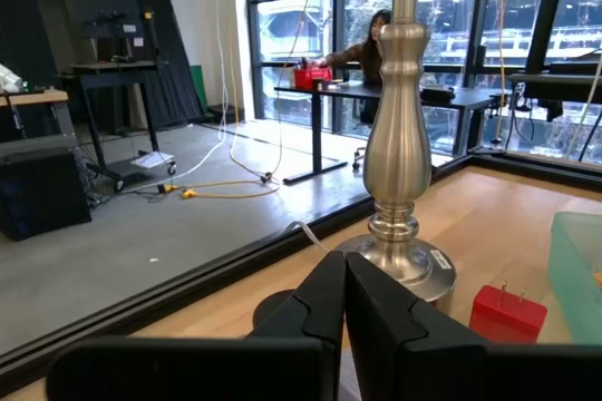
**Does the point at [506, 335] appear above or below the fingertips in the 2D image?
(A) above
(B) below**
B

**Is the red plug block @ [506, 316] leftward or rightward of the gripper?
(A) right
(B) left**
A

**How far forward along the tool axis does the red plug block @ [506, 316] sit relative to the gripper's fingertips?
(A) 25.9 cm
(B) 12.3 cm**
B

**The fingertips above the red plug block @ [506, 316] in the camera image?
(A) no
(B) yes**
B

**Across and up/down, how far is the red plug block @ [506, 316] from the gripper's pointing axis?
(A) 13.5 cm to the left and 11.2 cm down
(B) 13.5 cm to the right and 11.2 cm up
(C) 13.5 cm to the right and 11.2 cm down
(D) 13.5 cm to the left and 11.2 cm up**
C

